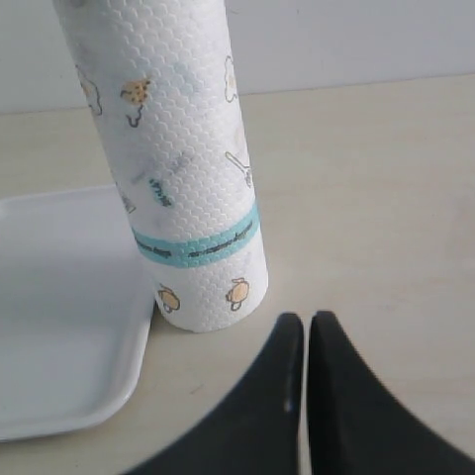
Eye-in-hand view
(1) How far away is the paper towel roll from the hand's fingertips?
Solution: 6.7 inches.
